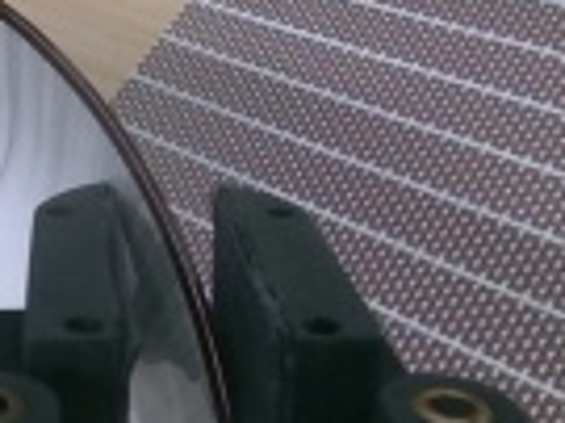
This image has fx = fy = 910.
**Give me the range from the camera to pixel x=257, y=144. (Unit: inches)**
around 7.6 inches

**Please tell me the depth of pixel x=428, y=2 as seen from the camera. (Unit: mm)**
around 205 millimeters

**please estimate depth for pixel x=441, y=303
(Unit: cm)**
around 16.7 centimeters

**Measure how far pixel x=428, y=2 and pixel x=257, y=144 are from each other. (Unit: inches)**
around 1.9 inches

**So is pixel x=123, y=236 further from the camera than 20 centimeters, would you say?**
nope

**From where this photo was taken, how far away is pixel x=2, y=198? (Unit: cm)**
around 13.2 centimeters

